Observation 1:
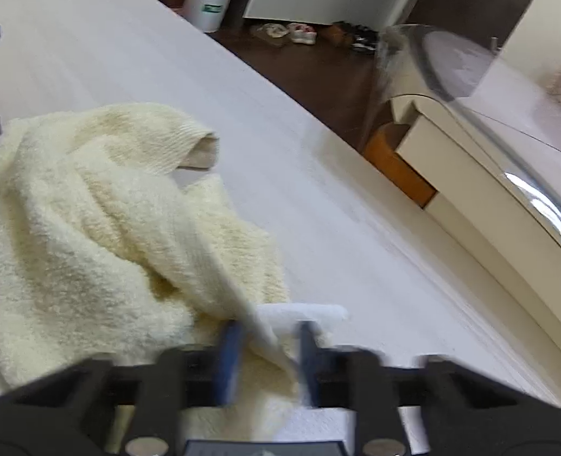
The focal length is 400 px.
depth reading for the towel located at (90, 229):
13.7 centimetres
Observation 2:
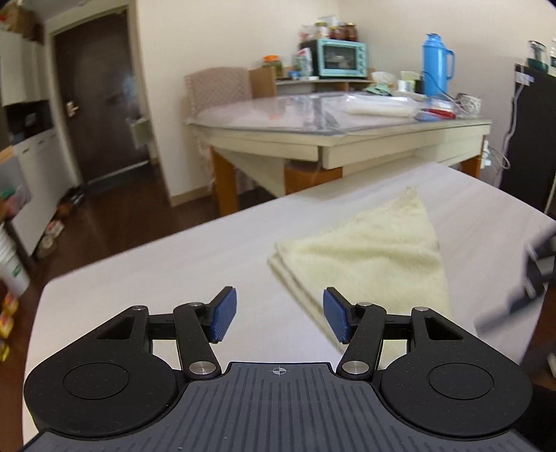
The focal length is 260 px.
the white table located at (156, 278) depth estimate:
27.0 centimetres
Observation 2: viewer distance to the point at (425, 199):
36.7 centimetres
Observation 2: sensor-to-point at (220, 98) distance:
148.0 centimetres
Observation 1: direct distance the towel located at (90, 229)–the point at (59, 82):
18.6 centimetres
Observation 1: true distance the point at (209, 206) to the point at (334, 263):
9.1 centimetres
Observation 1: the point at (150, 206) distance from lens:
14.5 centimetres
